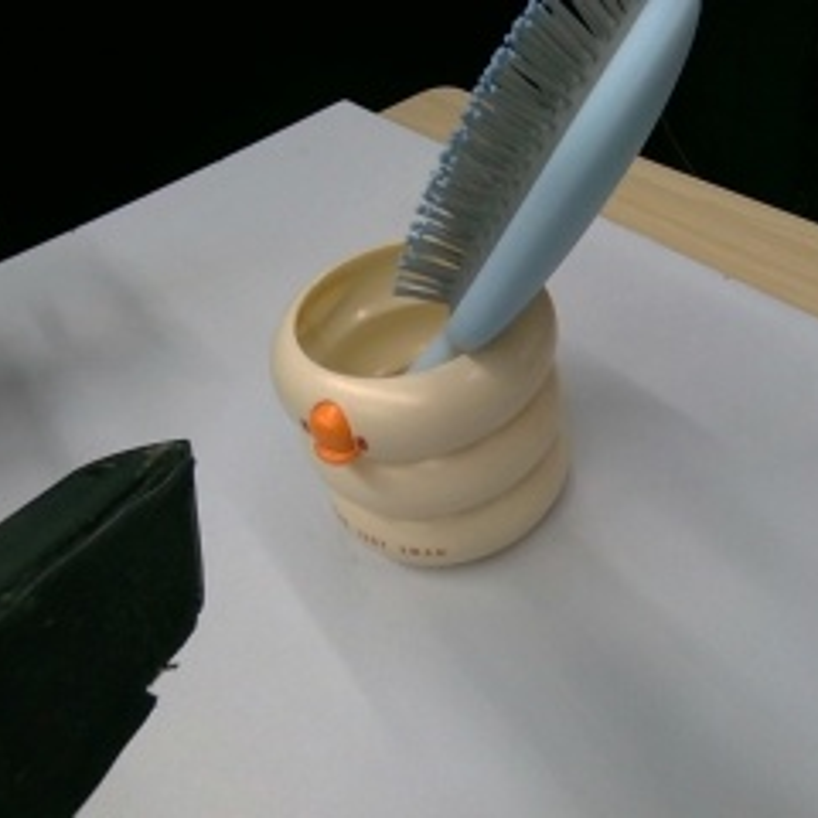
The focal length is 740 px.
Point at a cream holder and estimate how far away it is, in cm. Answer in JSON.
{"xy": [434, 444], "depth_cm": 23.9}
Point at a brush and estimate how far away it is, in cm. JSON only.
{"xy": [581, 76], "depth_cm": 17.4}
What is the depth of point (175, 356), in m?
0.428
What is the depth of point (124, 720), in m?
0.072
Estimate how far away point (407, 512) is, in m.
0.265
